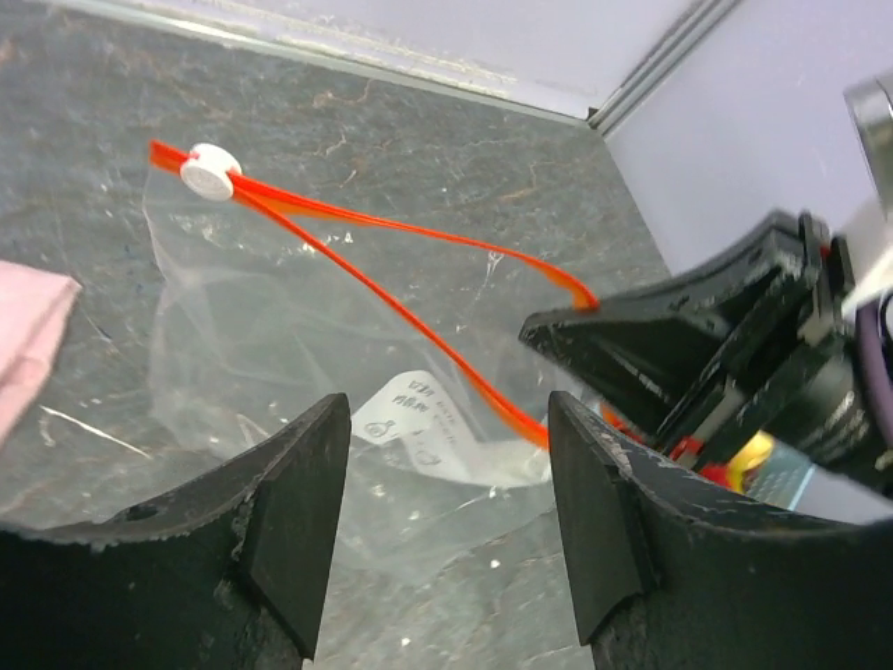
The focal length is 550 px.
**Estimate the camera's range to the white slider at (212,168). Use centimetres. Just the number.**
16.4

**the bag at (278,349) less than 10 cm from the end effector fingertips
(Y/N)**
N

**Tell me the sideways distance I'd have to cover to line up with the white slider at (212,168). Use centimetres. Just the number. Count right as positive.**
-7.1

